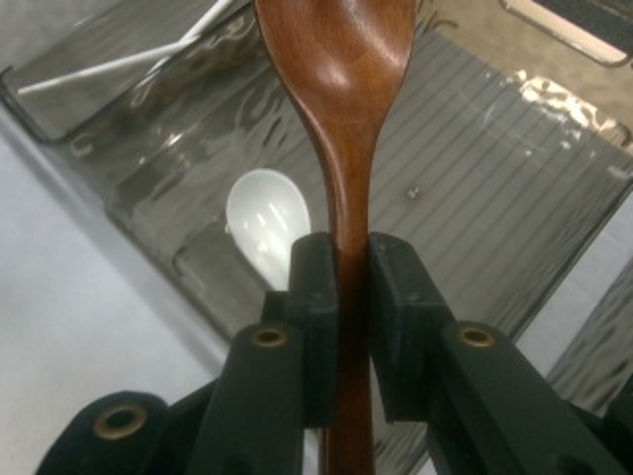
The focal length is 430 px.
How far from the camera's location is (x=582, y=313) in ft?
0.757

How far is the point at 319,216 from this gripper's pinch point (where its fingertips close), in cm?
13.9

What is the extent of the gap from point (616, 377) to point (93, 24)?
374 mm

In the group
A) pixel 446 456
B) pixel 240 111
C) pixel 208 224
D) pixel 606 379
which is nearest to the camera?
pixel 446 456

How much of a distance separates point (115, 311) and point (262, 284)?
0.268ft

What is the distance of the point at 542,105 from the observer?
10.93 inches

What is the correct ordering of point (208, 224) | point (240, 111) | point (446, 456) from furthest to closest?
point (240, 111)
point (208, 224)
point (446, 456)

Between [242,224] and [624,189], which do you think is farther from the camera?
[624,189]

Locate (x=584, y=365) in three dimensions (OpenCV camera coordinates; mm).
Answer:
(119, 57, 192)

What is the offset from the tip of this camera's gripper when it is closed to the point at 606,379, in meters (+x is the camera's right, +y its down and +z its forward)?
(0.102, 0.047, 0.051)

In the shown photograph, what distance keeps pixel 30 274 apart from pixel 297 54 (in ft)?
0.764

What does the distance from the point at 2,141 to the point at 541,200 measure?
0.339m

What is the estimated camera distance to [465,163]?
26.3 cm

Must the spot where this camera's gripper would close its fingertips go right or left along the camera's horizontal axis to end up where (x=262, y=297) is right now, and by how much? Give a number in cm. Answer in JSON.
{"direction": "left", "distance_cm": 3.7}

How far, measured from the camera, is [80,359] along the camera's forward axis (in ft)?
0.736

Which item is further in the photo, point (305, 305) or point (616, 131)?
point (616, 131)

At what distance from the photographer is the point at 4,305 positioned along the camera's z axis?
0.774ft

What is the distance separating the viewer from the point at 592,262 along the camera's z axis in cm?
24.2

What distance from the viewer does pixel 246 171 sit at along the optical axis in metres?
0.262

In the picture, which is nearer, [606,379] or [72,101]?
[606,379]

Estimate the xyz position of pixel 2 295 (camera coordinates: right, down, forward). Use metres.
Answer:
(-0.177, 0.033, 0.238)

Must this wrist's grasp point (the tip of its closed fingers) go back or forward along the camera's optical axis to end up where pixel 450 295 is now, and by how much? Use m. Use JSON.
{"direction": "forward", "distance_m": 0.119}

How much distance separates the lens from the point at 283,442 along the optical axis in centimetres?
4.7

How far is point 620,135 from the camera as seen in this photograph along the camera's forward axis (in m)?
0.266

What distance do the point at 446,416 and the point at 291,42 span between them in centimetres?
7.2

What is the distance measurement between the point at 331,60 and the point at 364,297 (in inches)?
1.88

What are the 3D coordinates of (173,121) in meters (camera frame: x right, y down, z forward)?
(-0.093, -0.075, 0.277)
